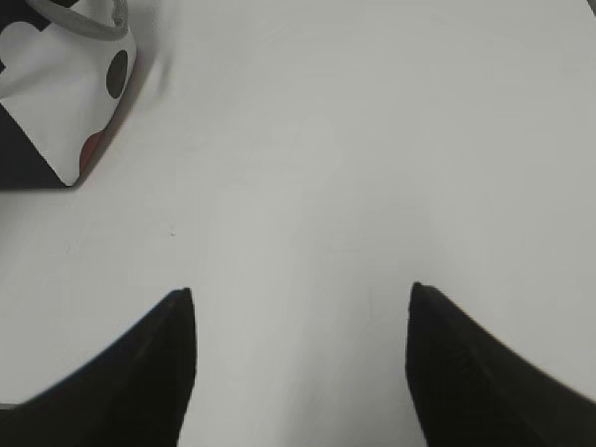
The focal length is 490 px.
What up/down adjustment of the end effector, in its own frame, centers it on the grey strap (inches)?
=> 2.2 inches up
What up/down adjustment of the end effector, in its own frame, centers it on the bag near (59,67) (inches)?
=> 0.7 inches up
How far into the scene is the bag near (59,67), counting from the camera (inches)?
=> About 16.7 inches
